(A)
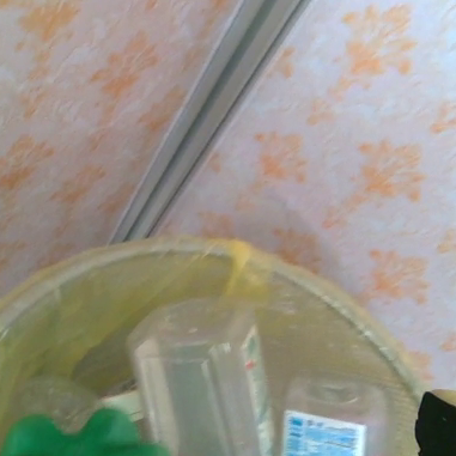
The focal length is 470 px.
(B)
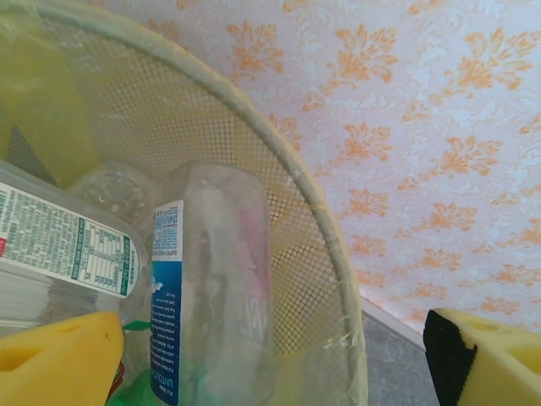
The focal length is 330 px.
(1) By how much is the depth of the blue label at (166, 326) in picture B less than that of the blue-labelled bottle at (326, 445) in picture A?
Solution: 3.2 inches
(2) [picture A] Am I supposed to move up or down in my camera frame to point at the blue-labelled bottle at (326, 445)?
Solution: Down
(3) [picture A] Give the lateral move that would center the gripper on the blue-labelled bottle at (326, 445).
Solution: Right 2.7 inches
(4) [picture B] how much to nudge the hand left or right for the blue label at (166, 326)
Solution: Left 1.9 inches
